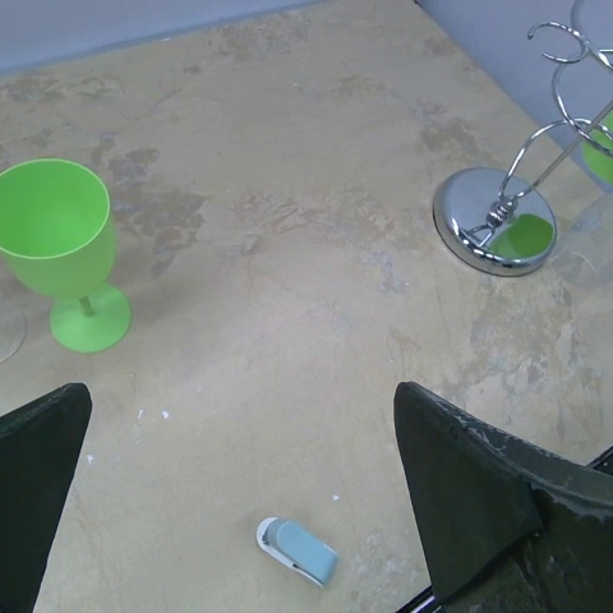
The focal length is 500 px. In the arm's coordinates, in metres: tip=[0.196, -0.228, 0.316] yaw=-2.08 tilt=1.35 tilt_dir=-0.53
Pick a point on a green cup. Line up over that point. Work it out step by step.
Green cup: pixel (45, 211)
Where the gripper would land: (212, 518)
Gap right in the picture: about -0.140 m
Gap up in the picture: about 0.197 m
Picture right, in the arm's axes = (cos(yaw), sin(yaw)) = (cos(-2.08), sin(-2.08)) = (-0.487, -0.873)
Picture up, in the arm's axes = (-sin(yaw), cos(yaw)) = (0.873, -0.487)
Move = gap right * picture right + gap up * picture up = -0.140 * (-0.487, -0.873) + 0.197 * (0.873, -0.487) = (0.240, 0.026) m
New position = tip + move = (0.196, -0.228) + (0.240, 0.026) = (0.436, -0.202) m
Length of the move = sqrt(0.240^2 + 0.026^2) = 0.241 m
Lined up to begin with (within 0.02 m)? 0.241 >= 0.02, so no
